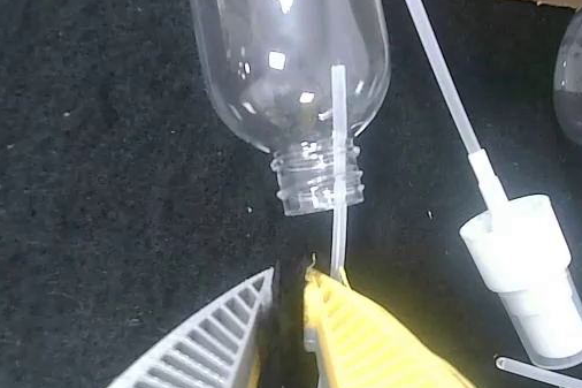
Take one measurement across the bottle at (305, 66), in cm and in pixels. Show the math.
Real span ≈ 4.2 cm
Edge pixels: (206, 84), (387, 52)
Span in pixels = √((387 - 206)² + (84 - 52)²) = 184 px
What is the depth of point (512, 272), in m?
0.132
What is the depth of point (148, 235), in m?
0.142
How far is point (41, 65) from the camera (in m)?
0.145
